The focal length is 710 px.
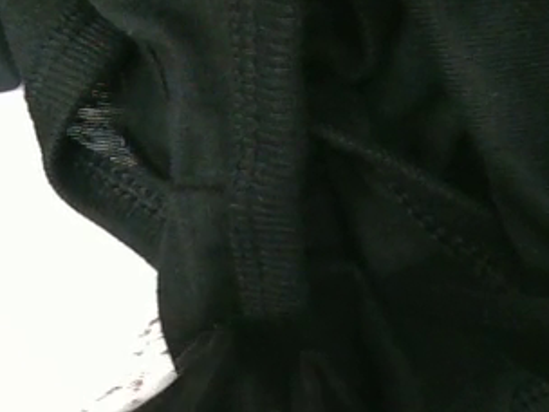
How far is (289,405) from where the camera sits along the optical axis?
130 millimetres

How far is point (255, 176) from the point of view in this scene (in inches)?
4.60

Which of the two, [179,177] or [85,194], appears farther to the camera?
[85,194]

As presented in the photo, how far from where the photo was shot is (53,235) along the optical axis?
18.3 cm

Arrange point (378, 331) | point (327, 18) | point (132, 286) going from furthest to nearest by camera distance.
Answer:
1. point (132, 286)
2. point (378, 331)
3. point (327, 18)

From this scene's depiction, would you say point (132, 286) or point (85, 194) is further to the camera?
point (132, 286)

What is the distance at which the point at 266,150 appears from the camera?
115mm

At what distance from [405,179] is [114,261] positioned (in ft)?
0.279

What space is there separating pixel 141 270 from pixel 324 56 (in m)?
0.080

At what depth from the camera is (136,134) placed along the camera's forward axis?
0.156 m

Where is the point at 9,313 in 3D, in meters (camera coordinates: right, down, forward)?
(-0.073, 0.030, 0.193)

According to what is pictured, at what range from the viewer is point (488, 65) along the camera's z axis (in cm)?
11.0

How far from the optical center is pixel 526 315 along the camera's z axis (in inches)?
4.57

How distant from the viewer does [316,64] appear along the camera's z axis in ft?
0.410

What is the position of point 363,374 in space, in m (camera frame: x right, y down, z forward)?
(0.018, 0.035, 0.143)

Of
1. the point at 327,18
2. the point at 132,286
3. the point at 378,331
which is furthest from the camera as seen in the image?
the point at 132,286

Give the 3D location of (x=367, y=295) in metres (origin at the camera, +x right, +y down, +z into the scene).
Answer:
(0.019, 0.018, 0.143)

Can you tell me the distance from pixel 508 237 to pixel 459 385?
0.113ft

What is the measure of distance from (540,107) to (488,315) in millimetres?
38

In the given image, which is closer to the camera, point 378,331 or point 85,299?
point 378,331

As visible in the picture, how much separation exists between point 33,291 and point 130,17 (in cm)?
9.1

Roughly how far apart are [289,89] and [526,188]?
0.136 feet

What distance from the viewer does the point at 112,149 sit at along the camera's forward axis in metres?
0.154
